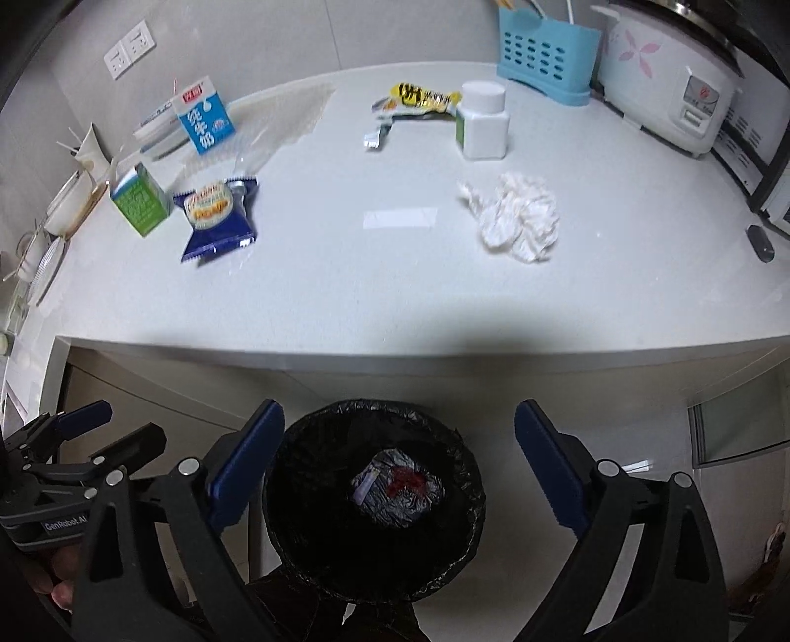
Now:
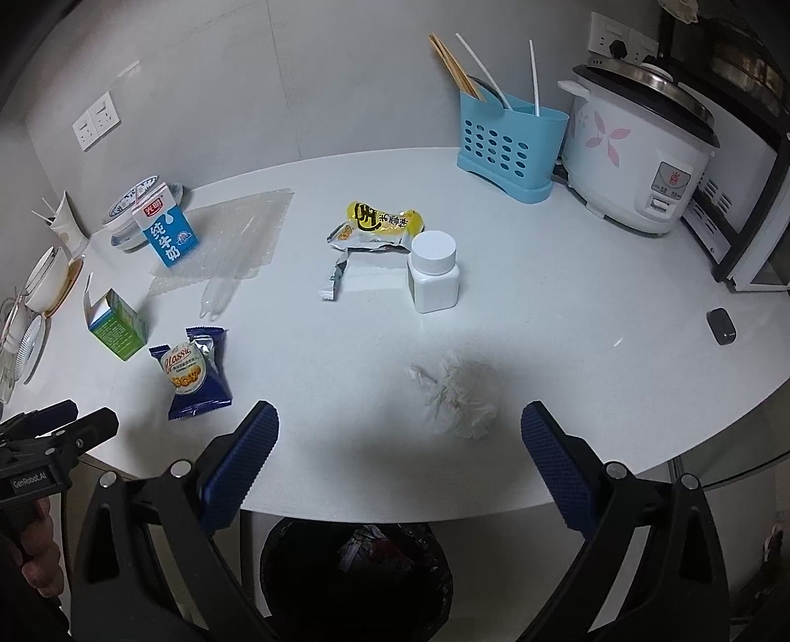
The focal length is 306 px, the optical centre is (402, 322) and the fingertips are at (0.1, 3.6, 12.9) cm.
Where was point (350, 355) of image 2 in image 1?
[395, 188]
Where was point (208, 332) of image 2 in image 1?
[240, 181]
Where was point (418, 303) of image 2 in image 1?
[468, 146]
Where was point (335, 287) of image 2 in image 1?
[379, 140]
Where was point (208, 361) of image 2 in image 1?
[236, 199]
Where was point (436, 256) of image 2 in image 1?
[486, 92]
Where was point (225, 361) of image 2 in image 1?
[255, 207]
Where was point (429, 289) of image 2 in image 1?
[479, 129]
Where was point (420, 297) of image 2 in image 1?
[470, 136]
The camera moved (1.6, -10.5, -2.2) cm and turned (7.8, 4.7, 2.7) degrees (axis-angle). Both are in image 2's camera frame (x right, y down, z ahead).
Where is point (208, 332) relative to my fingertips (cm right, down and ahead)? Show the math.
Same point in image 1: (240, 181)
Lens distortion: too large to triangulate
Depth by eye ≈ 26.8 cm
Right of the camera ≈ -20.0 cm
Down from the camera ≈ 1.0 cm
From the fingertips = (right, down, depth) - fingertips = (-20.0, 1.0, 26.8) - (0.1, 3.6, 12.9) = (-20.1, -2.6, 13.9) cm
Between the fingers? no
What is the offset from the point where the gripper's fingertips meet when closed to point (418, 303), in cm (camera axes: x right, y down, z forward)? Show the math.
Same point in image 1: (468, 146)
Lens distortion: too large to triangulate
Depth by eye ≈ 27.6 cm
Right of the camera = (x - centre x) * depth / focal length = (418 - 402) * 27.6 / 306 = 1.4 cm
Down from the camera = (y - centre y) * depth / focal length = (303 - 322) * 27.6 / 306 = -1.7 cm
From the fingertips = (right, down, depth) - fingertips = (1.4, -1.7, 27.6) - (0.1, 3.6, 12.9) = (1.3, -5.3, 14.7) cm
Between the fingers? no
